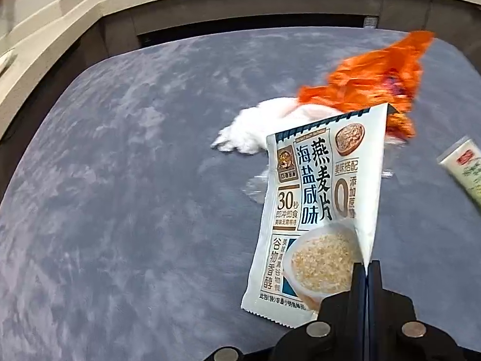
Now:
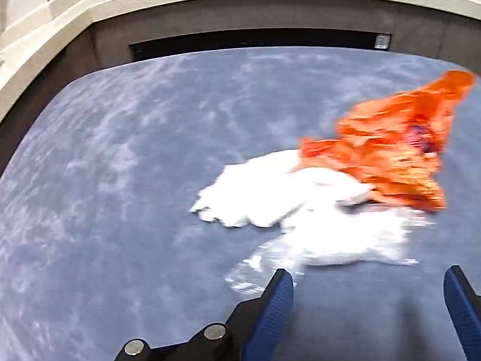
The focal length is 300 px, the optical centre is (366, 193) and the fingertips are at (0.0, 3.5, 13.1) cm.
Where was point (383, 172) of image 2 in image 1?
[362, 106]
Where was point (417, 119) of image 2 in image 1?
[390, 72]
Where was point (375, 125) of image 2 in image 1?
[356, 75]
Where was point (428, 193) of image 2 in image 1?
[399, 122]
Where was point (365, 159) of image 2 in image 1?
[348, 97]
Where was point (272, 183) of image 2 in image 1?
[277, 120]
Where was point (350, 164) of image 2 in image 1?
[336, 101]
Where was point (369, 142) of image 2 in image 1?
[350, 82]
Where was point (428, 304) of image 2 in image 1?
[403, 208]
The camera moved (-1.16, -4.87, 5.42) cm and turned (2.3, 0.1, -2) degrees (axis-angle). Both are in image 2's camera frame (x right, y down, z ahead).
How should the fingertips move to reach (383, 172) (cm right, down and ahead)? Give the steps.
In image 1: (362, 106)
Lens distortion: small
Corrected for the turn = (362, 106) rotated by (-2.3, -0.1, 2) degrees = (364, 119)
Shift in y = 119 - 172 = -53 px
Pixels from centre = 119 - 193 = -74 px
Depth = (focal length · move down - pixels from centre · move ahead) / shift = (300 · (-4.87) - (-74) · 5.42) / (-53) = (-1461 - (-401.08)) / (-53) = -1059.92 / (-53) = 20.0 cm
Right of the camera = (x - centre x) · depth / focal length = (383 - 366) · 20.0 / 300 = 1.1 cm
Down from the camera = (y - centre y) · depth / focal length = (172 - 193) · 20.0 / 300 = -1.4 cm
Offset = (right, down, depth) - fingertips = (1.1, -1.4, 20.0) - (0.0, 3.5, 13.1) = (1.1, -4.9, 6.9) cm
Is that point where the fingertips would close? no
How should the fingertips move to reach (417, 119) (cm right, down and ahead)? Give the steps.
In image 1: (390, 72)
Lens distortion: too large to triangulate
Depth ≈ 22.0 cm
Right of the camera ≈ 3.9 cm
Down from the camera ≈ -5.6 cm
Offset = (right, down, depth) - fingertips = (3.9, -5.6, 22.0) - (0.0, 3.5, 13.1) = (3.9, -9.1, 8.9) cm
Is that point where the fingertips would close? no
